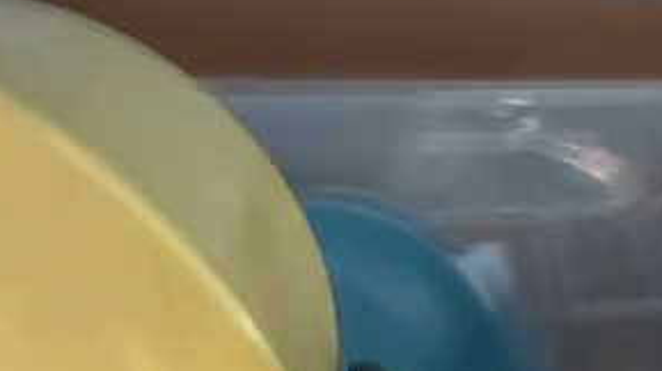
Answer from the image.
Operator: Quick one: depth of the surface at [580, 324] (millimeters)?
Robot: Seen from the camera, the surface at [580, 324] lies at a depth of 460mm.
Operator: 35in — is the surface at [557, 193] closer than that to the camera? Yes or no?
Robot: Yes.
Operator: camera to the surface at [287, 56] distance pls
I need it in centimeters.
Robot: The distance from the camera to the surface at [287, 56] is 52cm.
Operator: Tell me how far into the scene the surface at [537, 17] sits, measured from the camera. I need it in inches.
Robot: Seen from the camera, the surface at [537, 17] lies at a depth of 22in.
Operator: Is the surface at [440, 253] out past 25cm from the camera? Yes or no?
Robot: Yes.
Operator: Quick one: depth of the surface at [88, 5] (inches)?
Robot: In this image, the depth of the surface at [88, 5] is roughly 20in.
